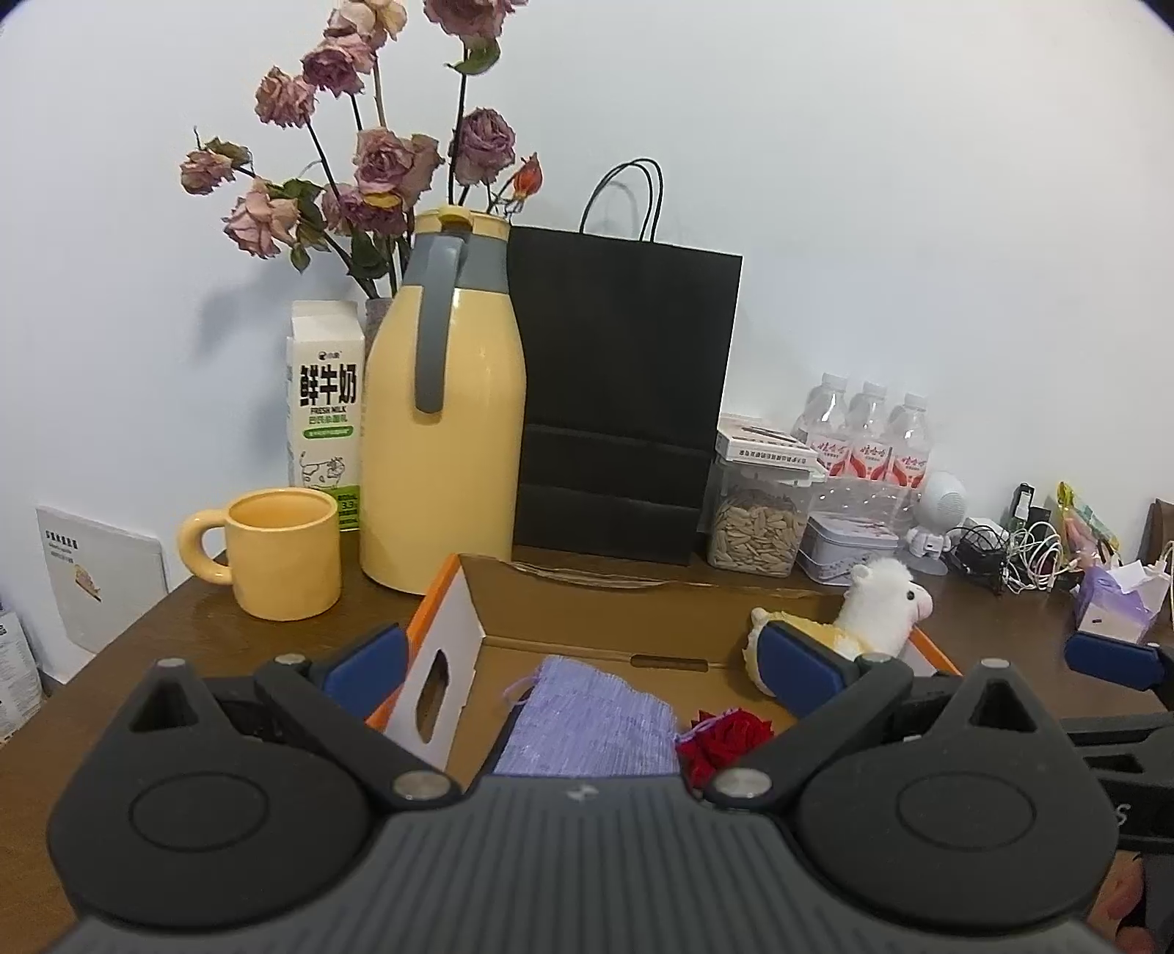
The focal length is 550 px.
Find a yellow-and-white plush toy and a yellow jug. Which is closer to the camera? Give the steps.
Yellow-and-white plush toy: at (886, 604), depth ≈ 32.4 cm
Yellow jug: at (446, 369), depth ≈ 38.8 cm
Depths: 32.4 < 38.8
Answer: yellow-and-white plush toy
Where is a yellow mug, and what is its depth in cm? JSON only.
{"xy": [283, 571], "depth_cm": 35.7}
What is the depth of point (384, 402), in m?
0.399
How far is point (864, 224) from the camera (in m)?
0.578
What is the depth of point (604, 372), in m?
0.537
